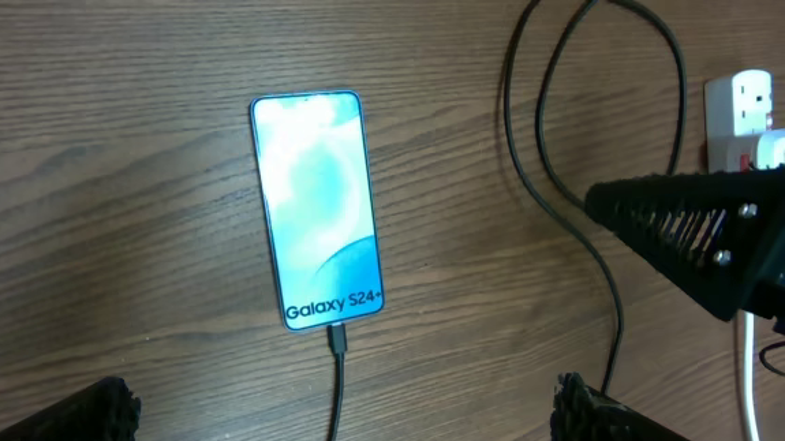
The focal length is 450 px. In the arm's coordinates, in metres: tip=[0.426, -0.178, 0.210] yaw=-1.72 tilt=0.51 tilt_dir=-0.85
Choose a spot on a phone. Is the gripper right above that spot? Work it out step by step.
Phone: pixel (310, 142)
Going straight down, the gripper lands at: (238, 274)
Gap right in the picture ~ 0.046 m
Gap up in the picture ~ 0.089 m
Picture right, in the arm's axes = (cos(yaw), sin(yaw)) = (cos(-1.72), sin(-1.72)) = (-0.149, -0.989)
Picture up, in the arm's axes = (-sin(yaw), cos(yaw)) = (0.989, -0.149)
Move = gap right * picture right + gap up * picture up = 0.046 * (-0.149, -0.989) + 0.089 * (0.989, -0.149) = (0.081, -0.059) m
Goal = tip + move = (0.426, -0.178) + (0.081, -0.059) = (0.507, -0.237) m
Distance to move = sqrt(0.081**2 + (-0.059)**2) = 0.100 m
Lined up (within 0.02 m)? 0.100 >= 0.02, so no
